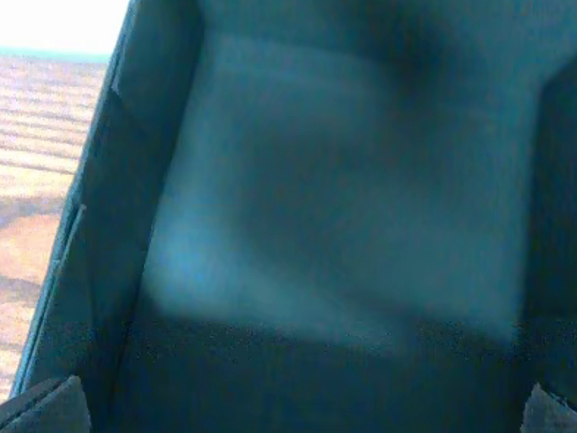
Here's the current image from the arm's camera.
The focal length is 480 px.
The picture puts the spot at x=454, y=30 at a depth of 0.222 m.
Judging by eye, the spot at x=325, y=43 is 0.245 m from the camera.
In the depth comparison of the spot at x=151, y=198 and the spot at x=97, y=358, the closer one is the spot at x=97, y=358.
